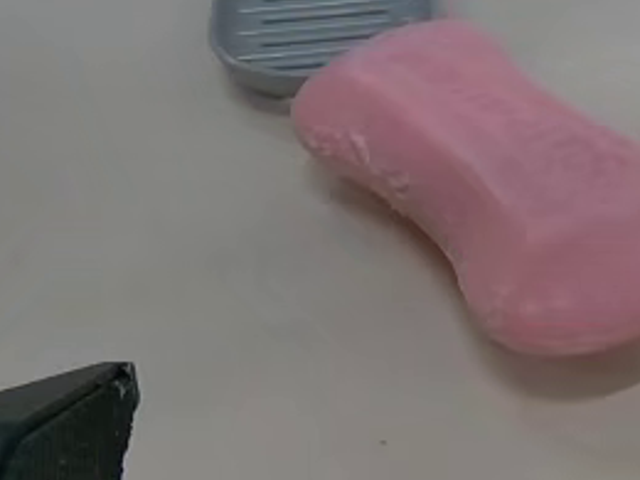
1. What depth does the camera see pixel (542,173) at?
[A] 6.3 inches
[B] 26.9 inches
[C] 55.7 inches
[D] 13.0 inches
A
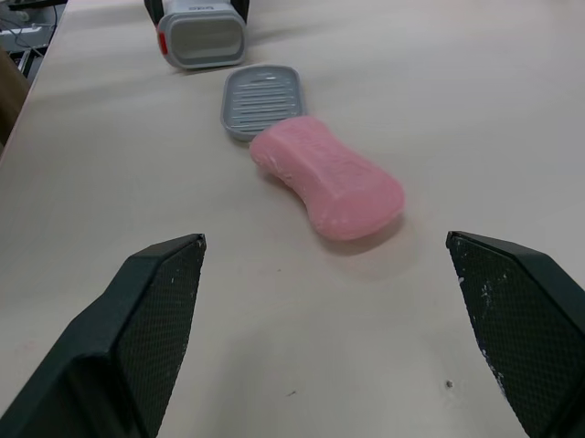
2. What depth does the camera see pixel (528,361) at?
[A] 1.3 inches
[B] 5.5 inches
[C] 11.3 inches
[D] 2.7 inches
D
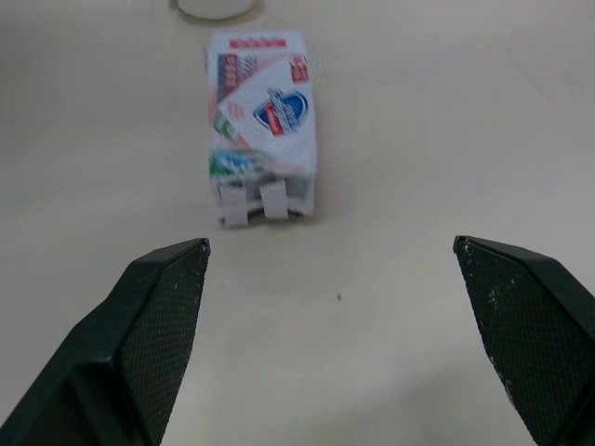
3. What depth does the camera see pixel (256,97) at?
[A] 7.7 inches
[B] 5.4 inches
A
